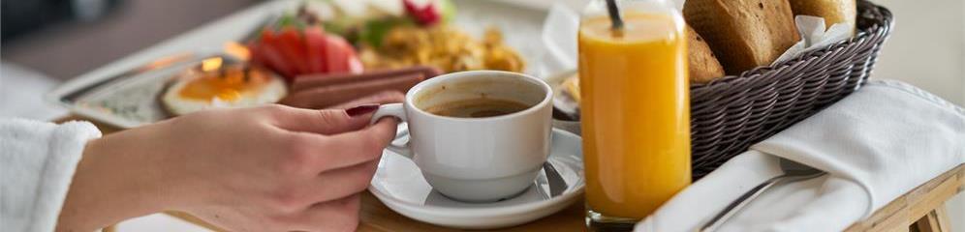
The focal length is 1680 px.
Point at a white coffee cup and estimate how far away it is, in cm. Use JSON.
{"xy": [477, 140], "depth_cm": 94.0}
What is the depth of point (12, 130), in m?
0.979
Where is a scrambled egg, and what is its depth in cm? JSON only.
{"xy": [441, 50], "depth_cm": 149.6}
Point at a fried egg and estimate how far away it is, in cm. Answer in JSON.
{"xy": [222, 88], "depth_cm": 144.9}
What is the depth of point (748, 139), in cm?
100.7
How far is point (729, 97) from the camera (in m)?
0.957
